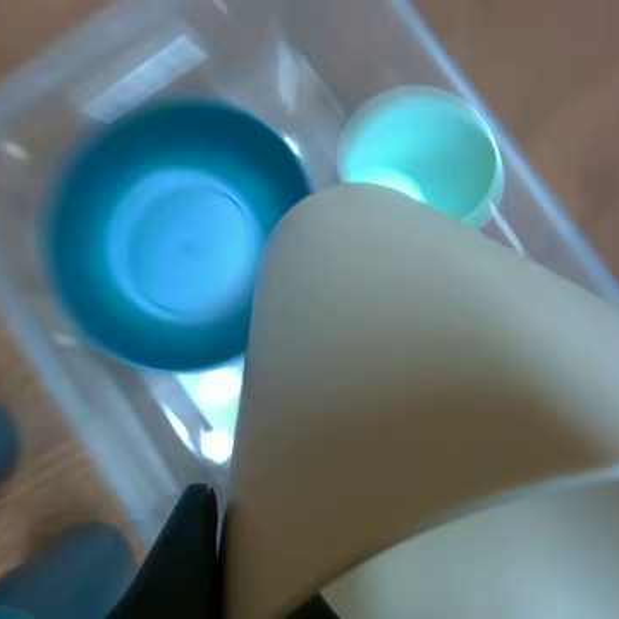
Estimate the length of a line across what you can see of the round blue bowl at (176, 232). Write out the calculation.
Real span ≈ 16.9 cm
Edge pixels: (114, 355), (216, 101)
Span in the image = √((216 − 114)² + (355 − 101)²) = 274 px
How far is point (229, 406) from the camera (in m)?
0.423
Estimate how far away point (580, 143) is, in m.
0.427
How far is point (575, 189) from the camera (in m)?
0.424
